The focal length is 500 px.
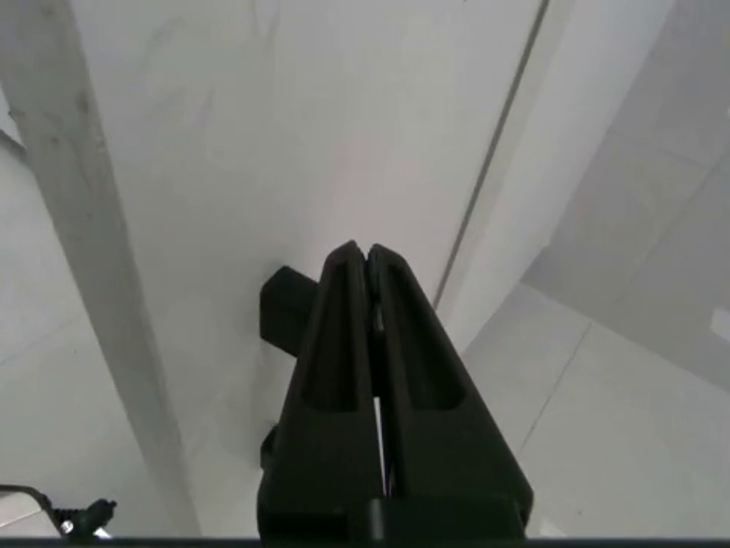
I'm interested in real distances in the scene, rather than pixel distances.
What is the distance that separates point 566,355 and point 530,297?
15.4 cm

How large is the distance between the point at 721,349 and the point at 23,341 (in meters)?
1.320

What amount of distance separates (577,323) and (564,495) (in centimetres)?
38.0

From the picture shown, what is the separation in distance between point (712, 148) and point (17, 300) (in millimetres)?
1292

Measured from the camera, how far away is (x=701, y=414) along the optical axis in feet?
2.957

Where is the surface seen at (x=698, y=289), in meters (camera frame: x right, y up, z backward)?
(0.637, -0.031, -0.989)

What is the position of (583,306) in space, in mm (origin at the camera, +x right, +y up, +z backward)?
(460, -70, -1081)

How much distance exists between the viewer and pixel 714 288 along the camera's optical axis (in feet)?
3.206

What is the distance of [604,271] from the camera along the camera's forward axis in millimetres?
1037

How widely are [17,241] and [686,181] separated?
133.4cm

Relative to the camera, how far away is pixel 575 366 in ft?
3.150

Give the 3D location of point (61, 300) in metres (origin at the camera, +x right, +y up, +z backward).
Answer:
(-0.597, -0.053, -0.936)

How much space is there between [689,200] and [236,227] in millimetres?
1019

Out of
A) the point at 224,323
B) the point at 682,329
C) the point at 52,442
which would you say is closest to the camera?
the point at 224,323

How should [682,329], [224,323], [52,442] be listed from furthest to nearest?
1. [682,329]
2. [52,442]
3. [224,323]

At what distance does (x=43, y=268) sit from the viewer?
3.237 ft

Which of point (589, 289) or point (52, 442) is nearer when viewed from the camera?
point (52, 442)

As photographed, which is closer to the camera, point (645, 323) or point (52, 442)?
point (52, 442)

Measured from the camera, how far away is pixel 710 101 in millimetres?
824

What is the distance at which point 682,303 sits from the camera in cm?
101.2

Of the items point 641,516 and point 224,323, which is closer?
point 224,323

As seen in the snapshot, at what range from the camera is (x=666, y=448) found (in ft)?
2.793

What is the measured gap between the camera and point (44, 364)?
838 millimetres
